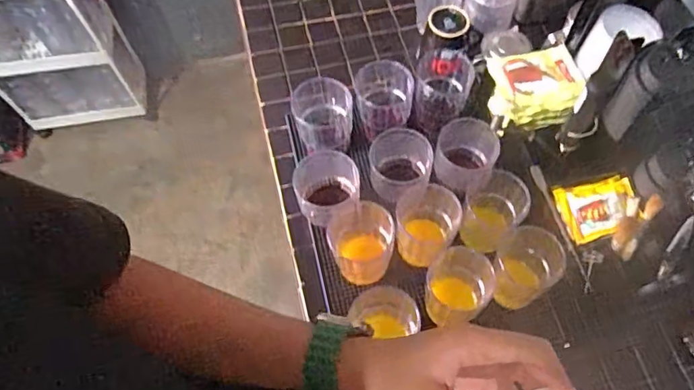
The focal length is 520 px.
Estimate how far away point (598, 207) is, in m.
0.658
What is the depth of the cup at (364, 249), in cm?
65.7
